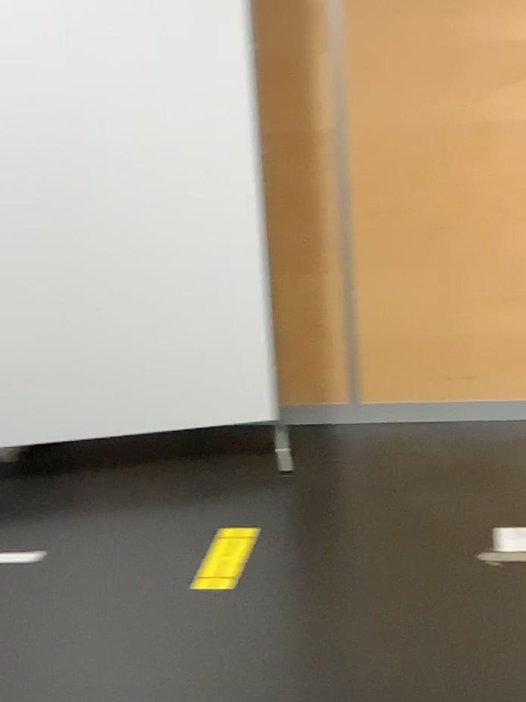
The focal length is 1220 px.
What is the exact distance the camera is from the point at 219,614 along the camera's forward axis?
3095 mm

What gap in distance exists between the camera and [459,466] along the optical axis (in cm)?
395

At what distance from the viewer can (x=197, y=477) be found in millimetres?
4026

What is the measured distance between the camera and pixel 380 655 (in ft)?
9.28

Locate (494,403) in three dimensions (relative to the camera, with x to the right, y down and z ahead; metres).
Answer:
(0.84, 0.19, 4.38)

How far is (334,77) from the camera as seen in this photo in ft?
13.7

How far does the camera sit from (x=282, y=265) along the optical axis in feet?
14.3

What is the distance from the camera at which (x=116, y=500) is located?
388 cm

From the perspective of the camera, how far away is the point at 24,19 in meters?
3.75

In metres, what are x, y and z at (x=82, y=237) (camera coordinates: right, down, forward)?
(-0.58, -0.36, 3.94)

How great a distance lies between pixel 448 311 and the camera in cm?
433

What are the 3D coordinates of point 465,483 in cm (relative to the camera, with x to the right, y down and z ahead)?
(64, 42, 380)
